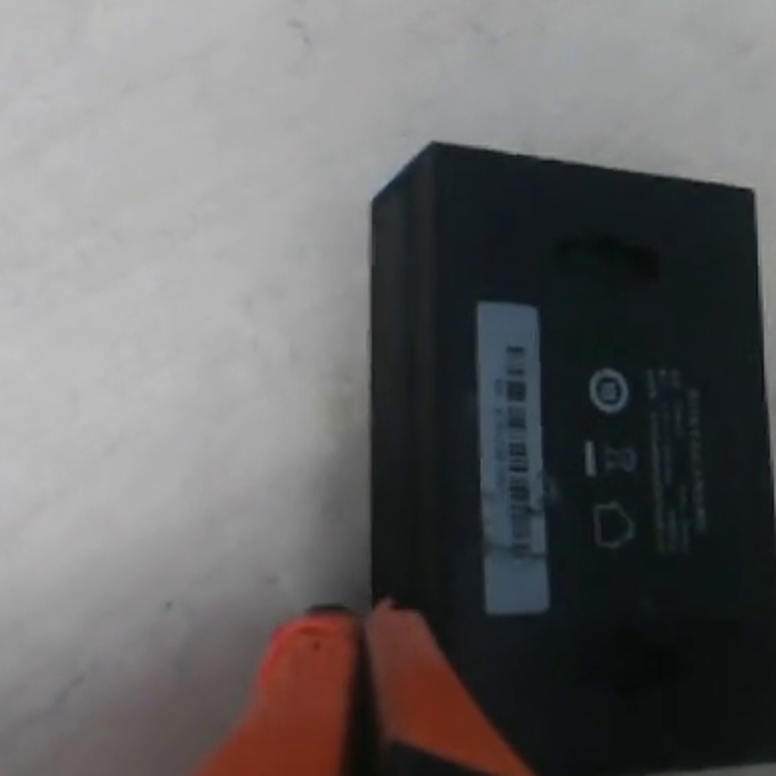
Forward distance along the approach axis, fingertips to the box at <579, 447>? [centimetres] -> About 1.8 centimetres
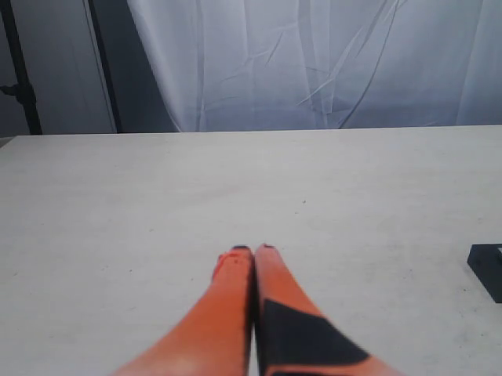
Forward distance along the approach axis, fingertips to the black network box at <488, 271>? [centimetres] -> About 20.7 centimetres
